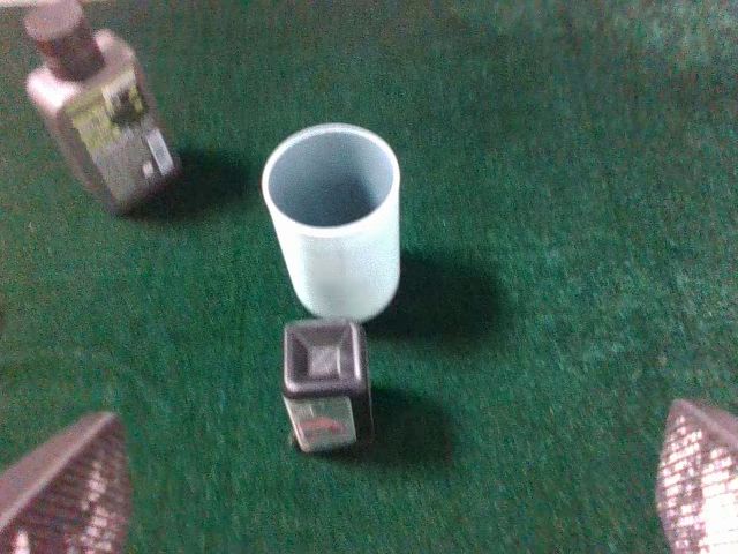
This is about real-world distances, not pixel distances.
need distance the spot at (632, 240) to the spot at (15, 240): The real-world distance between the spot at (632, 240) and the spot at (15, 240) is approximately 411 mm.
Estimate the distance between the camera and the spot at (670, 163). The photo places the spot at (670, 163) at a depth of 500 mm.
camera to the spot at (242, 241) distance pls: Along the camera's viewing axis, the spot at (242, 241) is 473 mm out.
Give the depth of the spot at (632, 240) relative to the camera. From the look of it, the spot at (632, 240) is 464 mm from the camera.
